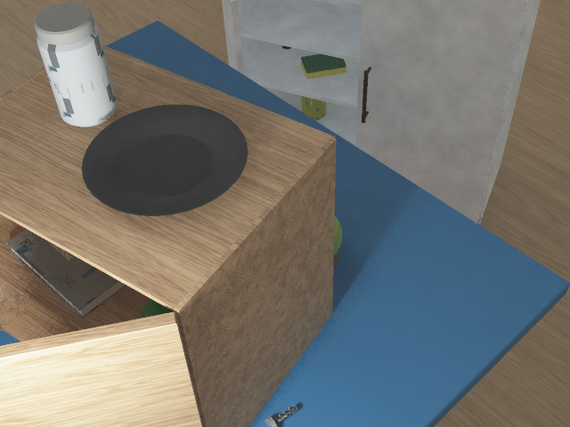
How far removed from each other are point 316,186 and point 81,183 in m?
0.243

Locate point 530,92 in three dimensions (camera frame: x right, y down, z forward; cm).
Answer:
(83.4, -41.0, 251.2)

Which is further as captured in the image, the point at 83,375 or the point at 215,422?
the point at 215,422

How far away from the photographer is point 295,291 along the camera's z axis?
854 mm

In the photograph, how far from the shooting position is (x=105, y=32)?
9.384 ft

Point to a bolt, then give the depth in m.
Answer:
(280, 417), 0.893 m

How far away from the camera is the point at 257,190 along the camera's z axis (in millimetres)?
733

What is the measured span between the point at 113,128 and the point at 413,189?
1.796 feet

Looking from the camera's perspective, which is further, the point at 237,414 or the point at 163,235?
the point at 237,414

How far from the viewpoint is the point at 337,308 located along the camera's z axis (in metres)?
1.017

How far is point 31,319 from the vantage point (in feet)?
3.323

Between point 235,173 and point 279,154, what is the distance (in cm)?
6.2

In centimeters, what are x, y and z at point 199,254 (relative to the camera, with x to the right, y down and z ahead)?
(-7.8, 3.8, 67.8)

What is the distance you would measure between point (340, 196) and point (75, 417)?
1.942ft

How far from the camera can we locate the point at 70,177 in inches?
29.74

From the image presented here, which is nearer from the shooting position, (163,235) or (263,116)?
(163,235)

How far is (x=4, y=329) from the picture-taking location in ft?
3.294

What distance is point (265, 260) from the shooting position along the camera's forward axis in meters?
0.748
